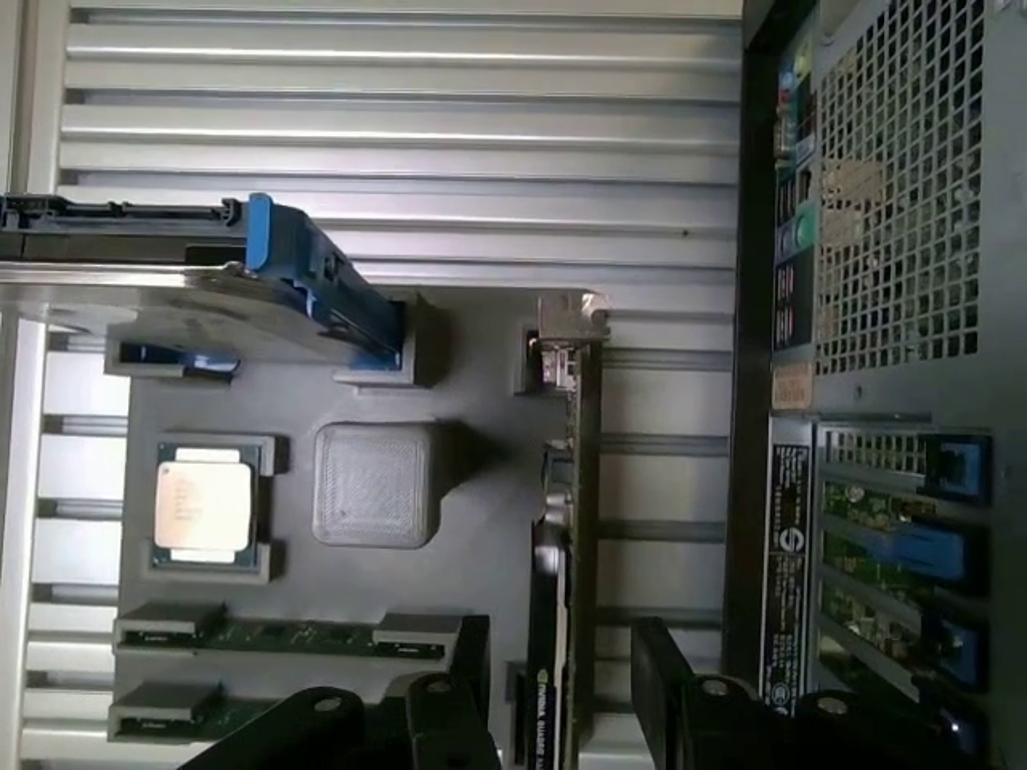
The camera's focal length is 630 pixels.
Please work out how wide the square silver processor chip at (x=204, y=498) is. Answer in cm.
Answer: About 4.3 cm, judging by the image.
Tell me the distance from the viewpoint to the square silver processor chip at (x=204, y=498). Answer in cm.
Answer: About 27.3 cm.
